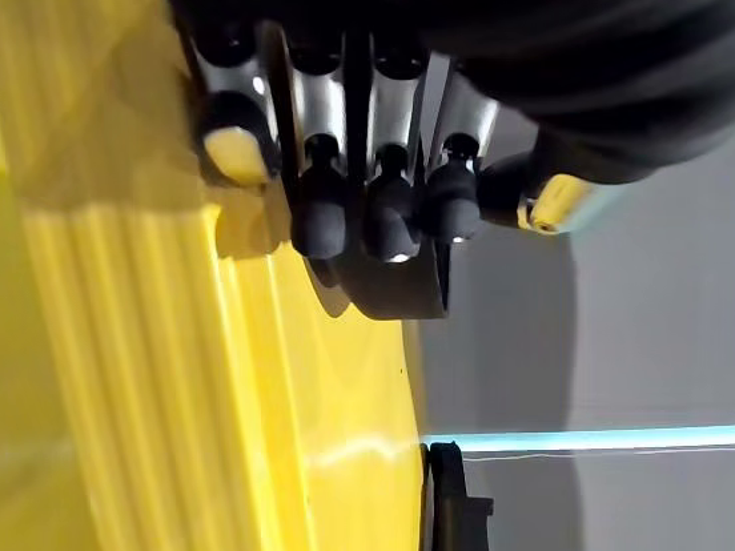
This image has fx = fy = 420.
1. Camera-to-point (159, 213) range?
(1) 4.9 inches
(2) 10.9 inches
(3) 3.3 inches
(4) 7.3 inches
3
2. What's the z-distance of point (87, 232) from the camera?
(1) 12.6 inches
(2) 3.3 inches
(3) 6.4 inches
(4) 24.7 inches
2
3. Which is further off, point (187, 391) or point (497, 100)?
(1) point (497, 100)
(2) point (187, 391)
2
